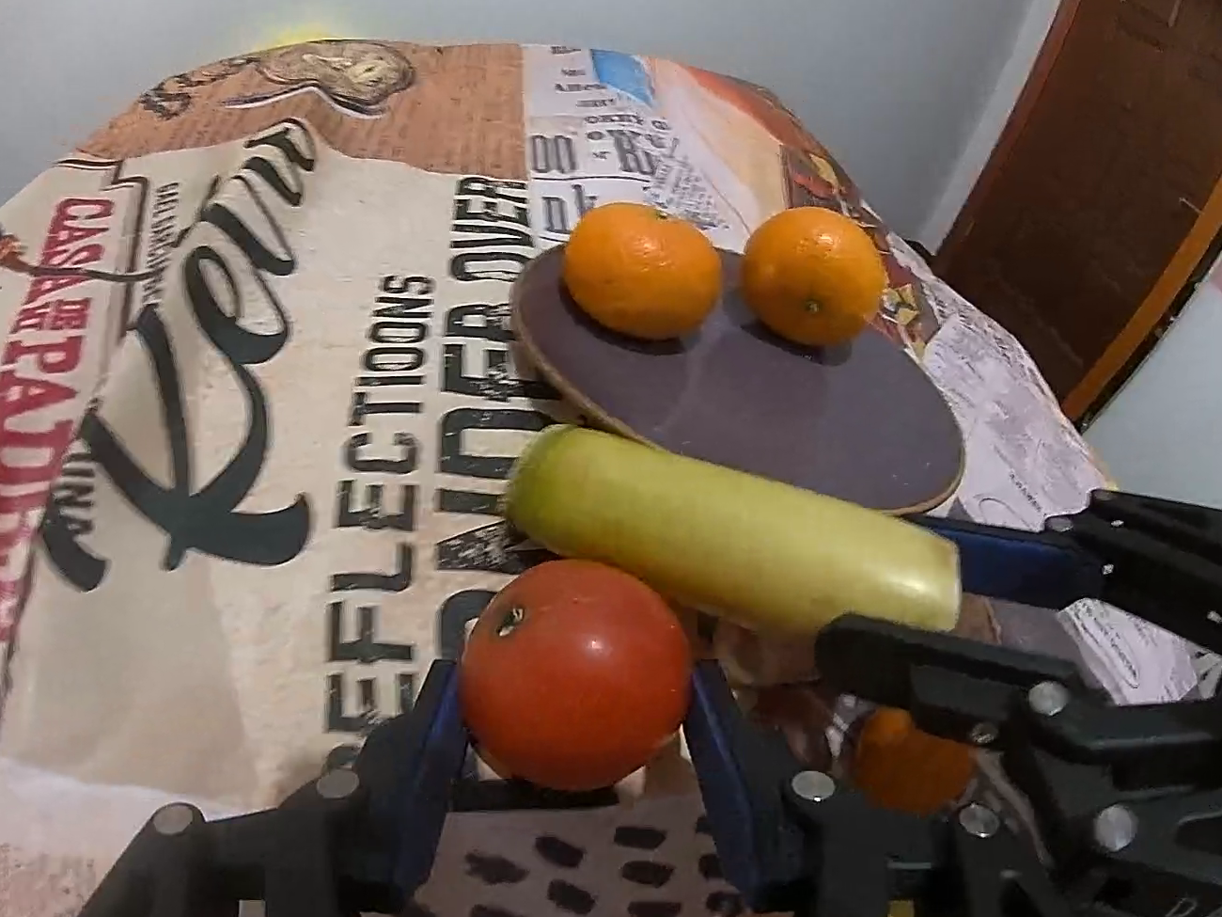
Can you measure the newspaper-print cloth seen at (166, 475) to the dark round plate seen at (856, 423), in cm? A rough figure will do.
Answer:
26 cm
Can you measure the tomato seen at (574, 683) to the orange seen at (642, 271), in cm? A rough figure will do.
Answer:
16 cm
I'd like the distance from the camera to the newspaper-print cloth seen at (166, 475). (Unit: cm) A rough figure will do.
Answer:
14 cm
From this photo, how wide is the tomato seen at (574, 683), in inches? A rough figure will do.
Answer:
2 in
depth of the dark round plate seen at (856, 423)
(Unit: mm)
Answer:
221 mm
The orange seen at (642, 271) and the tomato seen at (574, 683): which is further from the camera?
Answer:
The orange
